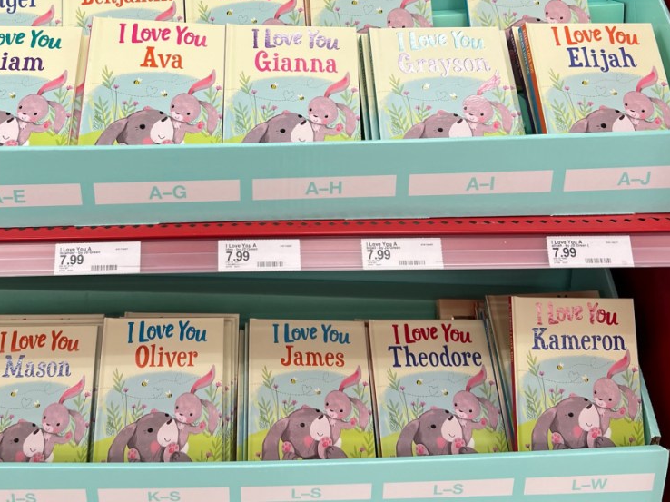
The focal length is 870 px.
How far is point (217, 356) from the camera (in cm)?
95.1
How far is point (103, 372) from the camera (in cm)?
94.5
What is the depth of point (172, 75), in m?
0.88
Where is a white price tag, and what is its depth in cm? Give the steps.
Location: (589, 251)
Edge pixels: (548, 251), (632, 252)
Size in the image = sqrt((632 - 548)^2 + (252 - 251)^2) = 84 px
True size: about 7.8 cm
Depth = focal length * true size / size in the image = 870 * 7.8 / 84 = 80.8 cm
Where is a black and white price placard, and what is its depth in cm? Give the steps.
Location: (98, 258)
Edge pixels: (54, 259), (141, 258)
Size in the image = sqrt((141 - 54)^2 + (259 - 258)^2) = 87 px
True size: about 8.1 cm
Depth = focal length * true size / size in the image = 870 * 8.1 / 87 = 81.0 cm
